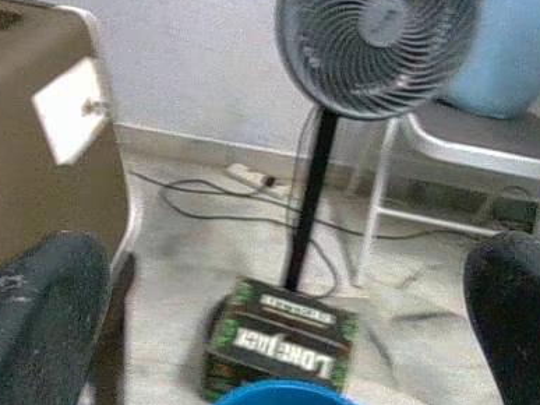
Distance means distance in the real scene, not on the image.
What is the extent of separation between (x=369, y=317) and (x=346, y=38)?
0.701 meters

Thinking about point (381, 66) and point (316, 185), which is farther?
point (316, 185)

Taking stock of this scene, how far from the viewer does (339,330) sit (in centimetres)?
98.2

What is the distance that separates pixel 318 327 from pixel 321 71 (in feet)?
1.483

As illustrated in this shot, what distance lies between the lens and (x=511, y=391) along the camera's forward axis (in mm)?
86

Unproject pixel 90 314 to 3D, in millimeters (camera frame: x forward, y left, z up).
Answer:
(91, 29, -18)

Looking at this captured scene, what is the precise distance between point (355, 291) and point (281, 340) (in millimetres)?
401

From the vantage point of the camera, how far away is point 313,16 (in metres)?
0.714

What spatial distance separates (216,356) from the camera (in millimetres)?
909

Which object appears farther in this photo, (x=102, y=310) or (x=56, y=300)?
(x=102, y=310)

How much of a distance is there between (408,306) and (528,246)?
1.264m

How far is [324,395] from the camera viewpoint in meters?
0.765

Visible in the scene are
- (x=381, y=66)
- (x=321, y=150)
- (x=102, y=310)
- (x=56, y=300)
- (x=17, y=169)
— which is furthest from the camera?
(x=321, y=150)

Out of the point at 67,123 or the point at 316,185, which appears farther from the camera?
the point at 316,185

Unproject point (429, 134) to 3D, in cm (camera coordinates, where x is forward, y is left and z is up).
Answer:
(116.9, -32.1, 13.6)

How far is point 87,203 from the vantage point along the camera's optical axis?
0.419 meters

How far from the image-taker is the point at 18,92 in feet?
1.112

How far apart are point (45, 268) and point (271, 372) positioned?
0.864 metres

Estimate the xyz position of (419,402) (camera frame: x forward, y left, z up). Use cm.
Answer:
(107.9, -28.5, -38.3)

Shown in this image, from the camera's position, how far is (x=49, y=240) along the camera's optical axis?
0.283 ft

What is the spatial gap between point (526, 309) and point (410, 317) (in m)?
1.248

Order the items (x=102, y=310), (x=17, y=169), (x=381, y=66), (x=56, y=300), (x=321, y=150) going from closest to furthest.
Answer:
(x=56, y=300), (x=102, y=310), (x=17, y=169), (x=381, y=66), (x=321, y=150)

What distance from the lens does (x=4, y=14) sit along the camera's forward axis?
1.352 feet
